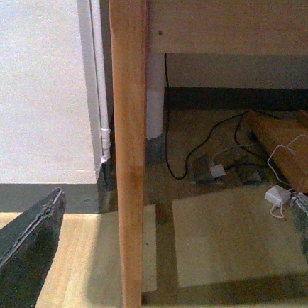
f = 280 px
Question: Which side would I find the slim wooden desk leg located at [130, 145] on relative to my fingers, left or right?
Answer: Left.

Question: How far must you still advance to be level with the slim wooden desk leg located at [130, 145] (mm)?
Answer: Around 236 mm.

